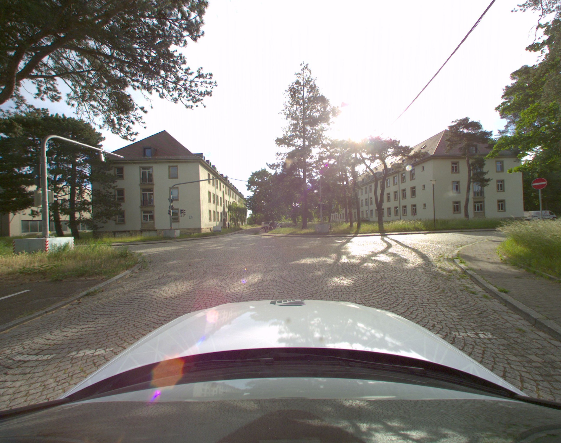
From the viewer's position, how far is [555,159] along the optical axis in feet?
44.0

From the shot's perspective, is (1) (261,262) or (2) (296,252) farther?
(2) (296,252)

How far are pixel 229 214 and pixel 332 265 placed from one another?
175ft

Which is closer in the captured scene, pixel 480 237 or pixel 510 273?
pixel 510 273

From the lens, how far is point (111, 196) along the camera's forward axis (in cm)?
3317

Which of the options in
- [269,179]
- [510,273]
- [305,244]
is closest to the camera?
[510,273]

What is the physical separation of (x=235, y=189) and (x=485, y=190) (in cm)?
6521

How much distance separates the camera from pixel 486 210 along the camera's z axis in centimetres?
3710

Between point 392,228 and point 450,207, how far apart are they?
21937mm

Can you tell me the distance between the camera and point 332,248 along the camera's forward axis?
37.9ft

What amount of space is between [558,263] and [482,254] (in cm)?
362

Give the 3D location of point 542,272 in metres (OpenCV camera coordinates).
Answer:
(6.20, 1.23, 5.05)

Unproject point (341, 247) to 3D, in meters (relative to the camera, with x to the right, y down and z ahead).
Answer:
(3.20, 1.52, 11.77)

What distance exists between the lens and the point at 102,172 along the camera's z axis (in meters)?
33.0

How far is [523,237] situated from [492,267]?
1.58 metres

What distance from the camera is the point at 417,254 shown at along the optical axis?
9.42 meters

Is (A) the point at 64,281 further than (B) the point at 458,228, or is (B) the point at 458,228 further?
(B) the point at 458,228

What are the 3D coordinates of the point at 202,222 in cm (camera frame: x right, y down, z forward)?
(-1351, 36, 3441)

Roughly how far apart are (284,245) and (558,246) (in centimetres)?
1105

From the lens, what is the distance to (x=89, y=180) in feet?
87.7

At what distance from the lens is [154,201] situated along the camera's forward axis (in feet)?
110

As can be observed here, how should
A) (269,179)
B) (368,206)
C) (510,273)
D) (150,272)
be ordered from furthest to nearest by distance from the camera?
(368,206) → (269,179) → (150,272) → (510,273)

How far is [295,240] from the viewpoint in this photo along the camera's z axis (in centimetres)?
1697
